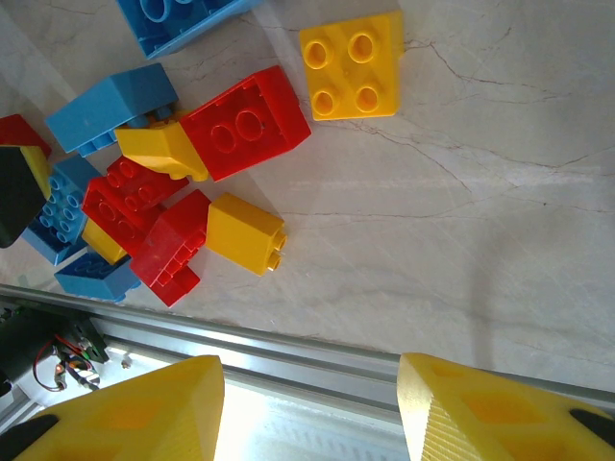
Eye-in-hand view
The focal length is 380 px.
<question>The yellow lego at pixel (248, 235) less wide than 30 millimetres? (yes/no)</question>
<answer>No.</answer>
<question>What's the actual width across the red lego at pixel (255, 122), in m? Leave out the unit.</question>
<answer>0.031</answer>
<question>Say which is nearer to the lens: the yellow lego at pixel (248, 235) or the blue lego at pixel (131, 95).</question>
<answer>blue lego</answer>
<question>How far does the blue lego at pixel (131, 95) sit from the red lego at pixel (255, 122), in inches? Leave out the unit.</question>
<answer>2.4</answer>
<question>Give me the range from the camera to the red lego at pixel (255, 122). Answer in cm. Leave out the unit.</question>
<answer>15.5</answer>
